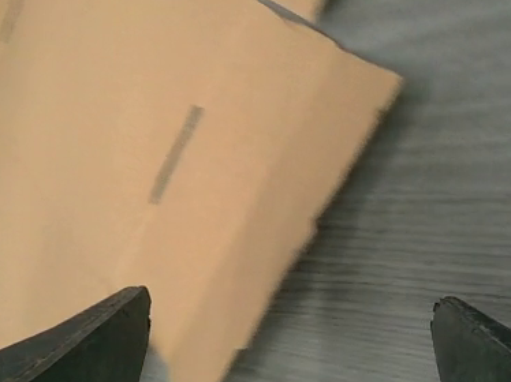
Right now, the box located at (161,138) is 18.3 cm from the gripper tips.
